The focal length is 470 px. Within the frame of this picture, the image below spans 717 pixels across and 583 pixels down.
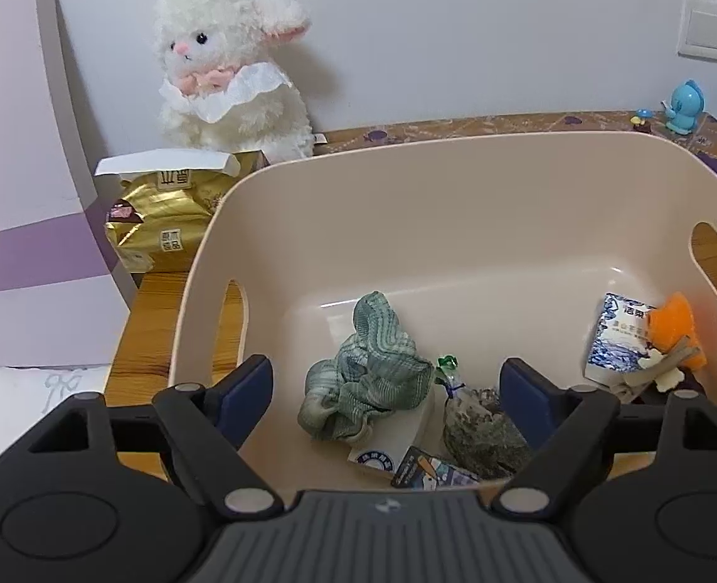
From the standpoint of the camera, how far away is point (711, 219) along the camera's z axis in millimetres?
222

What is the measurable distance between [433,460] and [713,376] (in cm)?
17.9

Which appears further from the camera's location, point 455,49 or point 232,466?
point 455,49

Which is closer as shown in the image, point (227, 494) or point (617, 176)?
point (227, 494)

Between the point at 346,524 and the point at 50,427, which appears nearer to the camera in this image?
the point at 346,524

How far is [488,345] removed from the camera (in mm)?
295

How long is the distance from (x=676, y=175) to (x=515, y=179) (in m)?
0.111

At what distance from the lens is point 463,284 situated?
33.0cm

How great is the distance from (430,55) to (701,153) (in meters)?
0.351

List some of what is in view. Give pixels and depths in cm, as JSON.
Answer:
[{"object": "blue-and-white packet", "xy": [616, 339], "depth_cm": 25.7}, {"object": "tan hair clip", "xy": [663, 361], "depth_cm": 21.5}, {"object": "dark mottled pouch", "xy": [482, 433], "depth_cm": 23.3}, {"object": "green cloth", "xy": [369, 376], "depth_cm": 24.1}, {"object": "orange toy", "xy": [679, 326], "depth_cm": 22.2}, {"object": "beige plastic basket", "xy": [488, 194], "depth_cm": 28.6}]

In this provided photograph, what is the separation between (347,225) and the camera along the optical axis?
0.297 meters

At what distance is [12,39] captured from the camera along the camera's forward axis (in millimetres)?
359

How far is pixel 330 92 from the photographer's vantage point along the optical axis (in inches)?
20.01

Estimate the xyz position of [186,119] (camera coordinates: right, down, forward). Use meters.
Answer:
(-0.161, -0.155, 0.392)

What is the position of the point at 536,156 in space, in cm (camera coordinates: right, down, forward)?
(11.1, -8.3, 26.8)

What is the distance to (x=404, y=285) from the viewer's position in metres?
0.331

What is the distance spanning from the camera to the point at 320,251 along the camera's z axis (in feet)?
1.007

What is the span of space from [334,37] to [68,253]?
415 mm
